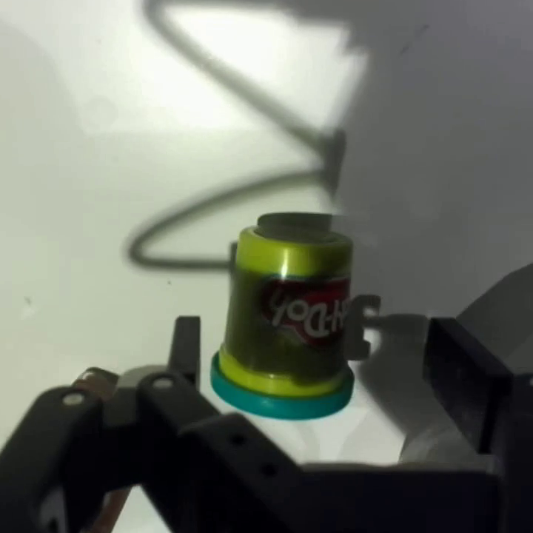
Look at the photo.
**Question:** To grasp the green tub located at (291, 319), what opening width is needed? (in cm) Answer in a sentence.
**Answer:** The span of the green tub located at (291, 319) from edge to edge is 3.8 cm.

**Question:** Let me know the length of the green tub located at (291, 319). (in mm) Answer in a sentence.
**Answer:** The longest side of the green tub located at (291, 319) is approximately 74 mm.

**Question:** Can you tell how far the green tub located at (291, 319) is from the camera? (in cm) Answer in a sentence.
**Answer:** The camera is separated from the green tub located at (291, 319) by 16.7 cm.

